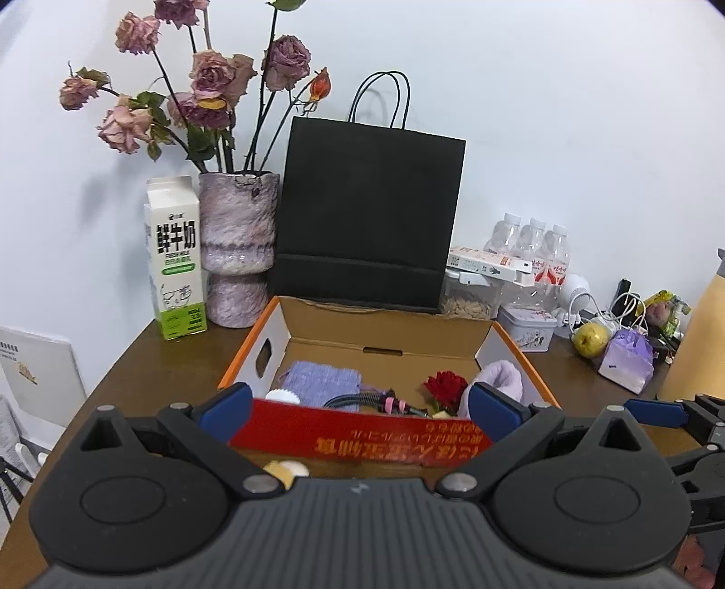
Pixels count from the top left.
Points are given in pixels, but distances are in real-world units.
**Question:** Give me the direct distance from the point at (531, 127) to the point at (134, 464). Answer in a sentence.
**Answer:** The distance separating the point at (531, 127) and the point at (134, 464) is roughly 28.1 inches.

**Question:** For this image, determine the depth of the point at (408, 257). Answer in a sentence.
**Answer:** The point at (408, 257) has a depth from the camera of 19.4 inches.

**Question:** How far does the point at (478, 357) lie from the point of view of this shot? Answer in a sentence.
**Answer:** The point at (478, 357) appears at a camera distance of 19.5 inches.

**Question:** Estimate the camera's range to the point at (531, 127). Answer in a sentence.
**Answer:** The point at (531, 127) lies at roughly 21.2 inches from the camera.

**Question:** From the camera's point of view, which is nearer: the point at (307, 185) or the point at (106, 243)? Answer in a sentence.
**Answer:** Of the point at (307, 185) and the point at (106, 243), the lower depth value goes to the point at (307, 185).

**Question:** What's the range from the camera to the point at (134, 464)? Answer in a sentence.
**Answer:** The point at (134, 464) sits 2.1 inches from the camera.

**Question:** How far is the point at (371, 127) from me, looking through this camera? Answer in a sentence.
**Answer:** The point at (371, 127) is at a depth of 17.1 inches.

